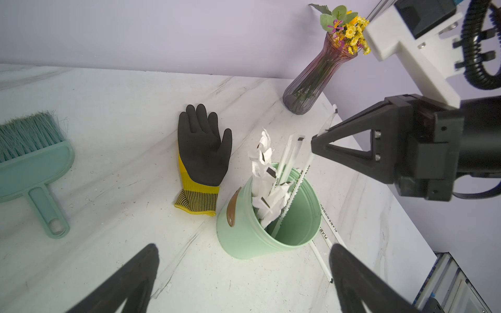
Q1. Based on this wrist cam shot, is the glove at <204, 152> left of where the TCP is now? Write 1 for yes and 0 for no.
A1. 1

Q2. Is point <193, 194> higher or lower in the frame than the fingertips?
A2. Point <193, 194> is higher in the frame.

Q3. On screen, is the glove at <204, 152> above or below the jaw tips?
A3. In the photo, the glove at <204, 152> is above the jaw tips.

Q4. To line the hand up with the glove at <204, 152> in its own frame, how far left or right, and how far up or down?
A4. Shift 3.5 in to the left and 3.0 in down.

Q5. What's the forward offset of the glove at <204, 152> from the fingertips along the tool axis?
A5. Around 10.7 in to go.

